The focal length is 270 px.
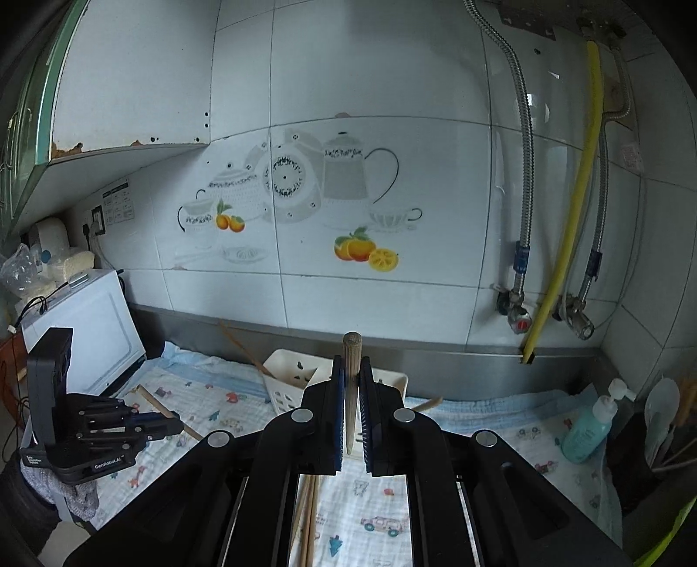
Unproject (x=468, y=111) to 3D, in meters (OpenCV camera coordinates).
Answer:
(0.170, -0.258, 0.281)

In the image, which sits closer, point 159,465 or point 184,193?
point 159,465

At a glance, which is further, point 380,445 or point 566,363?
point 566,363

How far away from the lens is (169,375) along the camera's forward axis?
511 mm

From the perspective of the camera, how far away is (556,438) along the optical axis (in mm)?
323

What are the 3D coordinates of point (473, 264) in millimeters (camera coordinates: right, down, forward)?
(192, -50, 377)

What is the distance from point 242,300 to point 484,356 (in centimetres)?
46.1

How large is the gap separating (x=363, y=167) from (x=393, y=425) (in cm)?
35.7

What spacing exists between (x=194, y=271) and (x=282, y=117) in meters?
0.357

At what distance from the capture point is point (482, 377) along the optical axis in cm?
42.7

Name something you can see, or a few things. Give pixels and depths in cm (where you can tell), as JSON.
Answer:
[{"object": "yellow hose", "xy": [579, 209]}, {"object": "white microwave", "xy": [96, 331]}, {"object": "holder", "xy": [283, 371], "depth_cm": 39.4}]

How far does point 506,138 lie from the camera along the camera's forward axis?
283mm

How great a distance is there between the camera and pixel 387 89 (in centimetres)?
29.2

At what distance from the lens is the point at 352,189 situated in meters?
0.370

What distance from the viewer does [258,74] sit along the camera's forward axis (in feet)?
1.008

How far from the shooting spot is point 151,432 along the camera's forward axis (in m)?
0.173

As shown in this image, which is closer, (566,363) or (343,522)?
(343,522)

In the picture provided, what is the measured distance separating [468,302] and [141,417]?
1.526 feet
